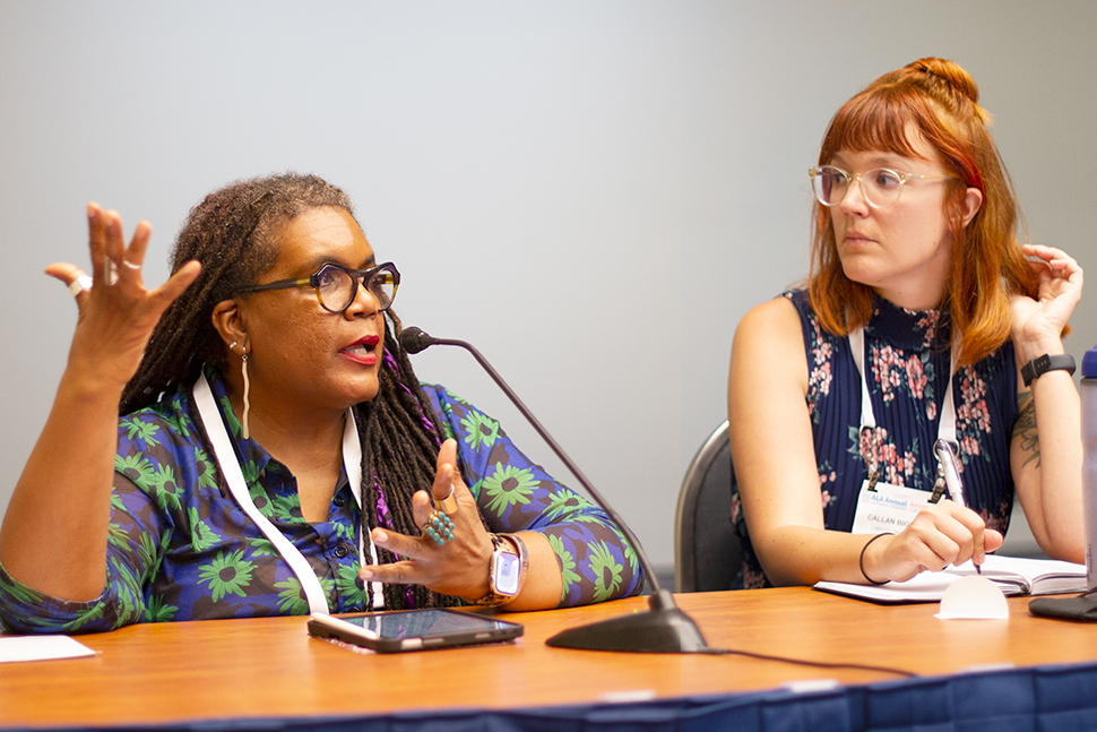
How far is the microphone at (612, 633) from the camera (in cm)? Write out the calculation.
Edge pixels: (411, 327), (635, 652)
Actual size parallel to the image plane ~ 33.6 cm
Size in pixels = sqrt((635 - 411)**2 + (652 - 327)**2) = 395 px
Focal length ~ 2960 px
Distance from the camera = focal length * actual size / size in pixels = 2960 * 33.6 / 395 = 251.8 cm
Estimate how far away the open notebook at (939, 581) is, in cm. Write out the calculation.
Edge pixels: (813, 587), (1085, 569)
Actual size parallel to the image plane ~ 26.0 cm
Size in pixels = sqrt((1085 - 813)**2 + (587 - 569)**2) = 273 px
Distance from the camera = focal length * actual size / size in pixels = 2960 * 26.0 / 273 = 281.9 cm
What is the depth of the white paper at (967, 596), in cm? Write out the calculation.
Edge pixels: (935, 615), (1008, 614)
Actual size parallel to the image plane ~ 6.7 cm
Size in pixels = sqrt((1008 - 935)**2 + (615 - 614)**2) = 73 px
Distance from the camera = focal length * actual size / size in pixels = 2960 * 6.7 / 73 = 271.7 cm
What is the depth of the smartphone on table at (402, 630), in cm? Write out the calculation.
Edge pixels: (313, 634), (521, 625)
Actual size parallel to the image plane ~ 18.1 cm
Size in pixels = sqrt((521 - 313)**2 + (634 - 625)**2) = 208 px
Distance from the camera = focal length * actual size / size in pixels = 2960 * 18.1 / 208 = 257.6 cm
